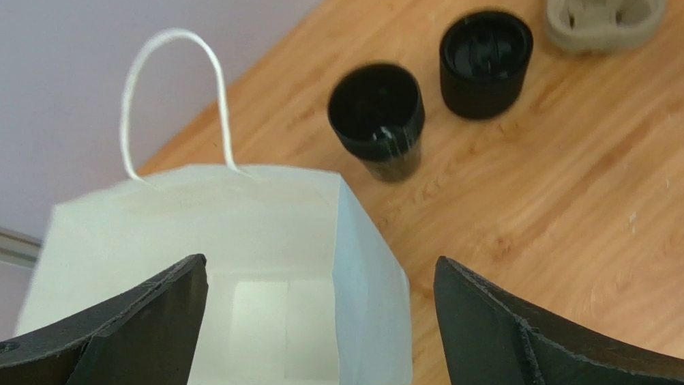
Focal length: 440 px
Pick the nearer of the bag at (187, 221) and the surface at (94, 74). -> the bag at (187, 221)
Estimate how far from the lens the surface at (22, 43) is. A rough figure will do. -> 44 cm
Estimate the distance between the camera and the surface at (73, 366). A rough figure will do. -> 7 cm
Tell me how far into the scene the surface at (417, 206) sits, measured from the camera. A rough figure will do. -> 51 cm
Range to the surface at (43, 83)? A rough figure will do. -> 48 cm
